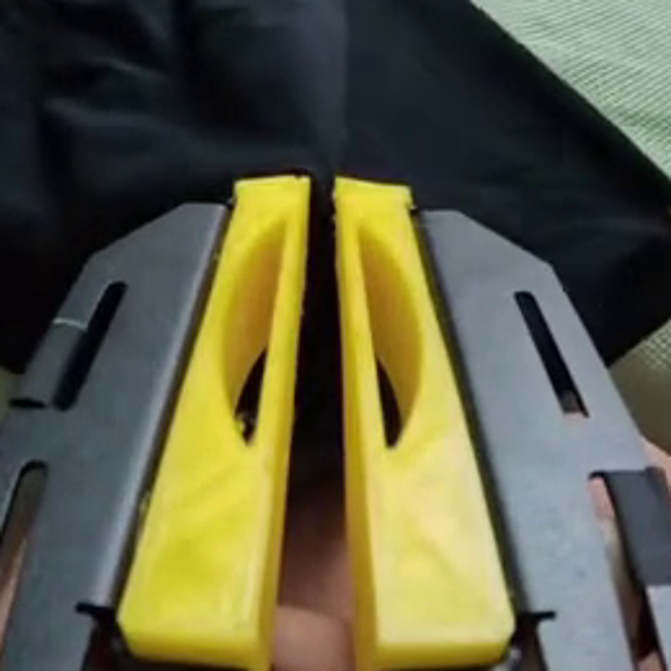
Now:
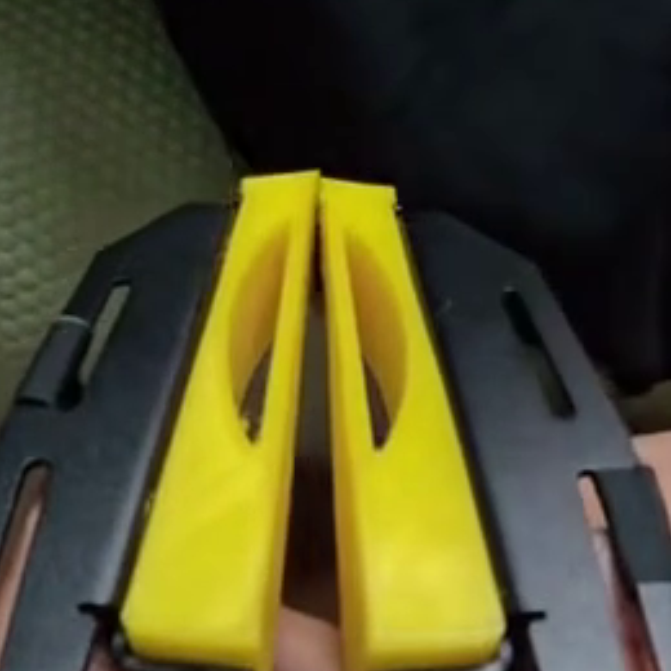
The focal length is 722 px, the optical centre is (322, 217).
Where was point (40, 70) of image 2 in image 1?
hidden
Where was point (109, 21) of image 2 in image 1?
hidden
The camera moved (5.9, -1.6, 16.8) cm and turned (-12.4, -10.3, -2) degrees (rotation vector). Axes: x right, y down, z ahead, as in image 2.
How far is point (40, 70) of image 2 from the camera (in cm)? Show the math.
Same point in image 1: hidden, so can't triangulate
Depth by eye ~ 18.6 cm
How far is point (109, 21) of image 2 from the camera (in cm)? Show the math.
Same point in image 1: hidden, so can't triangulate
Depth by eye ~ 19.3 cm
